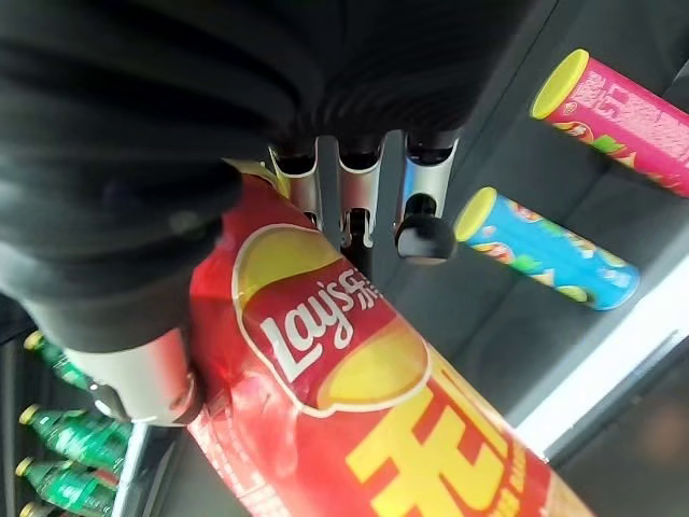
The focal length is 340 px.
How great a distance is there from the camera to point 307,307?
0.09m

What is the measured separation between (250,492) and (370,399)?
3.7cm

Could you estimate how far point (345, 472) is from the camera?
73 millimetres

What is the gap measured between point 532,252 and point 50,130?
15.75 inches

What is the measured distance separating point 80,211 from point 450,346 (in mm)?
706

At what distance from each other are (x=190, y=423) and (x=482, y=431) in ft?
0.25

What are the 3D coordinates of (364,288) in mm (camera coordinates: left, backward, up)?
(-11, -97, -4)

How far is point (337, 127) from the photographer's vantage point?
8.9cm

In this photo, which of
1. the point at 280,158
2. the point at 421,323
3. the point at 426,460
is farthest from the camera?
the point at 421,323

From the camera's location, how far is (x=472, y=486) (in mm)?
72

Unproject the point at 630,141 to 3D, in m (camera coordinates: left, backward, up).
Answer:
(-0.290, -0.322, 0.128)

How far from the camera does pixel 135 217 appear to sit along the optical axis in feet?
0.17

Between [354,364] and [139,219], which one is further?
[354,364]

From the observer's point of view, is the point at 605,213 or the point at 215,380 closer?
the point at 215,380

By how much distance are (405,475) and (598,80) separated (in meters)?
0.39

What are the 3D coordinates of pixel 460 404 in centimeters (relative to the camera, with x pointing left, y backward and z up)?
(-3.2, -8.2, -3.1)

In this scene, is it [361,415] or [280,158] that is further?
[280,158]

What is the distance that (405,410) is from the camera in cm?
7.9

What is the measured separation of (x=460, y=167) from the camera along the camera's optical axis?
0.54 metres

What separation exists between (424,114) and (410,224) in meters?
0.05

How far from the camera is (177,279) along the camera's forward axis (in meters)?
0.06

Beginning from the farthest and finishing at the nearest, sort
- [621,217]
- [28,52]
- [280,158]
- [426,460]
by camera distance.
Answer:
[621,217], [280,158], [426,460], [28,52]

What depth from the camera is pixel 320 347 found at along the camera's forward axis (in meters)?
0.08
